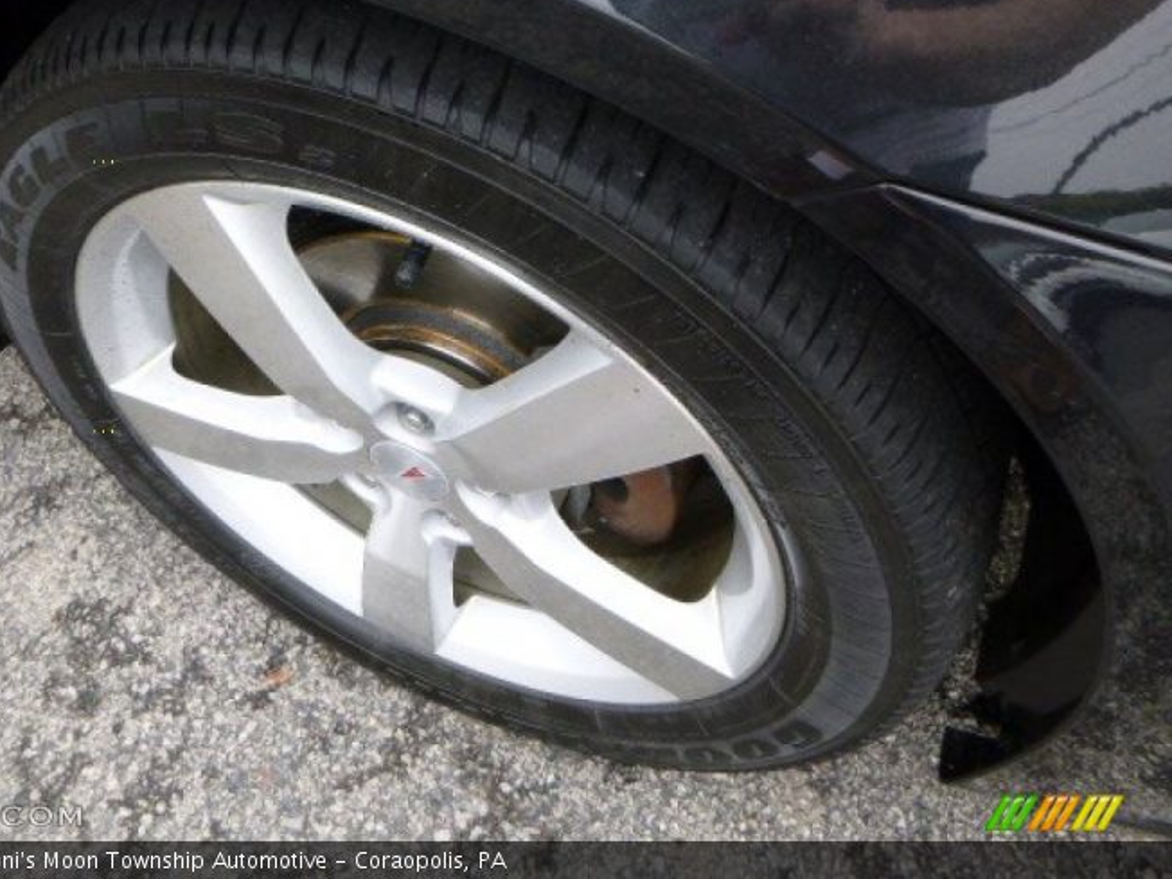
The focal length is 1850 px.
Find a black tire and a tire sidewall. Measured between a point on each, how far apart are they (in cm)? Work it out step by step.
Black tire: pixel (574, 230), depth ≈ 90.6 cm
Tire sidewall: pixel (545, 250), depth ≈ 92.2 cm
Offset in the image plane ≈ 1.6 cm
Depth offset = 92.2 - 90.6 = 1.6 cm
Total distance = sqrt(offset in the image plane^2 + depth offset^2) = sqrt(1.6^2 + 1.6^2) = 2.3 cm
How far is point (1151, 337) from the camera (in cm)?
83.2
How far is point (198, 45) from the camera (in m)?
0.939
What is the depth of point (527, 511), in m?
1.133
